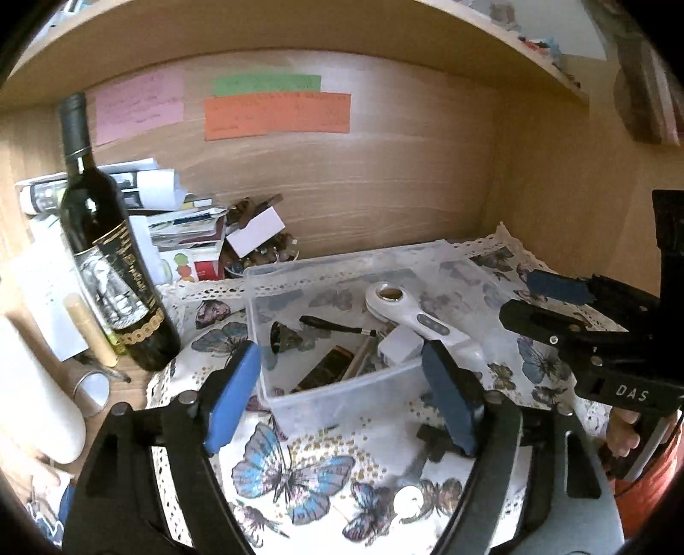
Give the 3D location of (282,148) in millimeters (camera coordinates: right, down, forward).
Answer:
(-83, -178, 331)

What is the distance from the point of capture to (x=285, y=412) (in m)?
0.156

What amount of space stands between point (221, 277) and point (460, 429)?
0.975 feet

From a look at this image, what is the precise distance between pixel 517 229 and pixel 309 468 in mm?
504

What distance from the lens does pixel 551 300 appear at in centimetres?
34.5

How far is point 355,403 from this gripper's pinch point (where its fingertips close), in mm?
88

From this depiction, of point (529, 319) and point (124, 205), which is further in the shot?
point (124, 205)

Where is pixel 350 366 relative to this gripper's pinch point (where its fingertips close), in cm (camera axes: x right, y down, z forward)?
(0.8, 5.0, 10.4)

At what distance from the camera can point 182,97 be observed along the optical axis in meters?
0.235

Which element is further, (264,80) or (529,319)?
(264,80)

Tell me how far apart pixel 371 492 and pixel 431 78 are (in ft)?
1.756

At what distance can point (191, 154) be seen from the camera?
28.7 centimetres

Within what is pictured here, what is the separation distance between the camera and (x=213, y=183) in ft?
1.056

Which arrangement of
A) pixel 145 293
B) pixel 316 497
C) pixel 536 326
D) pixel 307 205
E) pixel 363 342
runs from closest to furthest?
pixel 536 326 < pixel 316 497 < pixel 145 293 < pixel 363 342 < pixel 307 205

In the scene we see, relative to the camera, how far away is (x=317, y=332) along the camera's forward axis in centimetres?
28.5

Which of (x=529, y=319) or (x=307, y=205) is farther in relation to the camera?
(x=307, y=205)

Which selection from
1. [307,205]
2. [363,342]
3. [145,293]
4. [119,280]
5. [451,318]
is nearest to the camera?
[119,280]

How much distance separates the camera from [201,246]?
26.1 cm

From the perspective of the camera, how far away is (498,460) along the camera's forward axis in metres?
0.043

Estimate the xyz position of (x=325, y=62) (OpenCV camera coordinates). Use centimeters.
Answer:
(-2.2, -29.4, 27.4)

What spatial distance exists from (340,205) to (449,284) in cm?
21.0

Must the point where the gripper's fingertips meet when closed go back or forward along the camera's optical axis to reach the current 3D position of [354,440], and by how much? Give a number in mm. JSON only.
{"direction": "forward", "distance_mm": 53}

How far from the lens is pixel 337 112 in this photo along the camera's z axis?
0.325 metres

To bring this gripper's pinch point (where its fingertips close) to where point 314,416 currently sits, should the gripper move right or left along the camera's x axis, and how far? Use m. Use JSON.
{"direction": "left", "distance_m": 0.020}

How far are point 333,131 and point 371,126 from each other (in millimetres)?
61

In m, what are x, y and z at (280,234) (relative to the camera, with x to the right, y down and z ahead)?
(-0.088, -0.059, 0.367)

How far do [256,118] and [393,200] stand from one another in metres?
0.261
